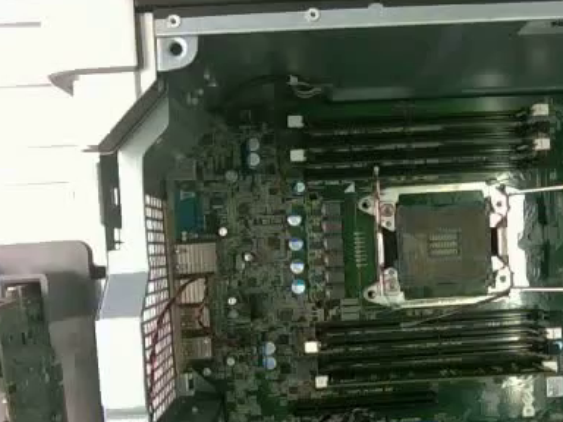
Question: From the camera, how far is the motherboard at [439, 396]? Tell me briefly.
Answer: Around 34.9 cm.

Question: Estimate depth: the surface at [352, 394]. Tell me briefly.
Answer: About 35.0 cm.

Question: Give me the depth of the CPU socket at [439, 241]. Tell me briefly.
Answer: It's roughly 35.3 cm from the lens.

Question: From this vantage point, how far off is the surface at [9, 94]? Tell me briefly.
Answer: Somewhere near 39.2 cm.

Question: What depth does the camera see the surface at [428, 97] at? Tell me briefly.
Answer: About 35.6 cm.

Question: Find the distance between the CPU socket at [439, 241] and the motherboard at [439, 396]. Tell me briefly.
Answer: Approximately 9.8 cm.

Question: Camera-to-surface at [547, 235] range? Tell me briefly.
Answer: I'd say 35.3 cm.

